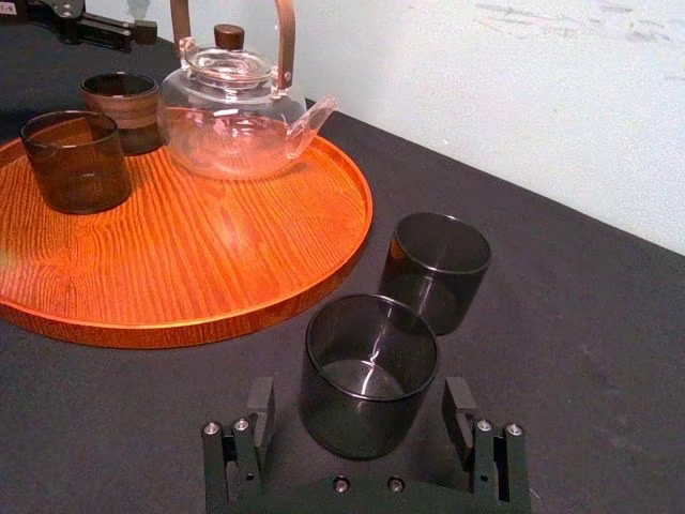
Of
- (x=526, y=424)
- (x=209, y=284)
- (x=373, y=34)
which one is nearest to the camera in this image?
(x=526, y=424)

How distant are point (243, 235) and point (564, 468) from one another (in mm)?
268

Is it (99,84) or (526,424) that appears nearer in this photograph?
(526,424)

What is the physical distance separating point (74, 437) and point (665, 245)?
0.531 metres

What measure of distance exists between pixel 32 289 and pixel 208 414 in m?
0.150

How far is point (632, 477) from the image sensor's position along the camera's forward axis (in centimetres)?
22.6

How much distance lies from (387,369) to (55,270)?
234mm

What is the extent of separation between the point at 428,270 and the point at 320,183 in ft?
0.655

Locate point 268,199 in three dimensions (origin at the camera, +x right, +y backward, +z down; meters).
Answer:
(-0.071, -0.387, -0.059)

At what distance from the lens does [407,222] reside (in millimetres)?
294

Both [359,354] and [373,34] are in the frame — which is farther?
[373,34]

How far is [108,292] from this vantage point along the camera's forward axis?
276 mm

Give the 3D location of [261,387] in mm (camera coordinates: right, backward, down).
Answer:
(-33, -167, 49)

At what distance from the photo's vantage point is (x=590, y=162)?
44.1 cm

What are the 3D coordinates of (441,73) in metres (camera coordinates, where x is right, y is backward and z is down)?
(0.113, -0.492, -0.223)

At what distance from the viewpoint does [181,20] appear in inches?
15.01

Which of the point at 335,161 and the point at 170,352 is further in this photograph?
the point at 335,161

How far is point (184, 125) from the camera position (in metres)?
0.373

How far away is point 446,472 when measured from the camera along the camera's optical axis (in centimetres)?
21.6

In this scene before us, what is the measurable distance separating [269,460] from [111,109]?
33.9 centimetres

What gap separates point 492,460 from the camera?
0.472 feet

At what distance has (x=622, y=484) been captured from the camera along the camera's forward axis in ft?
0.729

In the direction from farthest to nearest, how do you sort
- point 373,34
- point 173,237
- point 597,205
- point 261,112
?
point 373,34 → point 597,205 → point 261,112 → point 173,237
